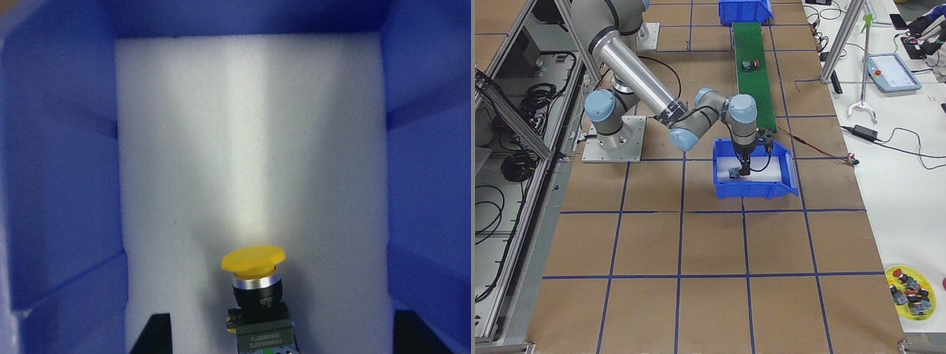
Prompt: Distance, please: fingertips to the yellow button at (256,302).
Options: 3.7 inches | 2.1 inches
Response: 2.1 inches

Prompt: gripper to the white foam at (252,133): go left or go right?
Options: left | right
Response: left

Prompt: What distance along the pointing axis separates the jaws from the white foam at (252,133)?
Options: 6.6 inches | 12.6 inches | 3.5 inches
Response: 3.5 inches

